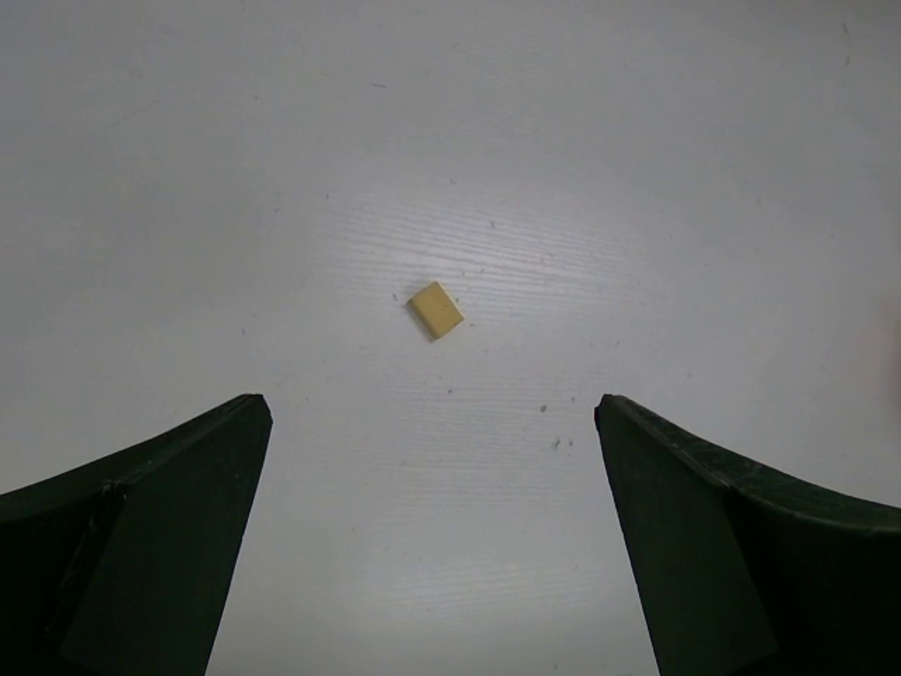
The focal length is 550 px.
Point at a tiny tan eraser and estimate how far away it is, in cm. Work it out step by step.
Pixel: (432, 306)
Endpoints: (422, 291), (449, 329)
Size in the image = sqrt((449 - 422)^2 + (329 - 291)^2) = 47 px
Actual size: about 3.0 cm
Distance = focal length * actual size / size in the image = 550 * 3.0 / 47 = 35.1 cm
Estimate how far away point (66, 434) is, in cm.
30.5
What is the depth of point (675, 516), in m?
0.101
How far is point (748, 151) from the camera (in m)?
0.467
